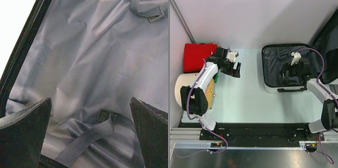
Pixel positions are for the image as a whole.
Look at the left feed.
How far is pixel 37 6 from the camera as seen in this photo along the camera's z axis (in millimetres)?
236

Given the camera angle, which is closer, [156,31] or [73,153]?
[73,153]

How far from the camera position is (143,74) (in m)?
0.255

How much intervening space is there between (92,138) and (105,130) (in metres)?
0.025

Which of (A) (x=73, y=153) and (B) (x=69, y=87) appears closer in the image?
(A) (x=73, y=153)

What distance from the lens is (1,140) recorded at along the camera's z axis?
0.071 metres

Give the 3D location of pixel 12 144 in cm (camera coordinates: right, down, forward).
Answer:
(-4.1, 3.5, 8.0)

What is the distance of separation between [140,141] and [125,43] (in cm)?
20.6

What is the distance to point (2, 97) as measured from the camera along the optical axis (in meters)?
0.225

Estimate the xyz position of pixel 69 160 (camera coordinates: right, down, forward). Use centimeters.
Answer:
(-2.1, 11.0, 19.5)

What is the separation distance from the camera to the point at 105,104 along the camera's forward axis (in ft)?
0.857

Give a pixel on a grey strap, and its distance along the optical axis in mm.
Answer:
(83, 139), 218 mm

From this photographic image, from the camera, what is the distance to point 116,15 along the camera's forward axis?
0.287 m

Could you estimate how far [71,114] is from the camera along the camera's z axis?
0.913 ft

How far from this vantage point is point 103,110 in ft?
0.840

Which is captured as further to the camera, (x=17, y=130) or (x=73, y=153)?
(x=73, y=153)

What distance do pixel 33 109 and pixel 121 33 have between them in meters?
0.239

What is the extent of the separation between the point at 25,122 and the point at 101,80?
0.197 meters
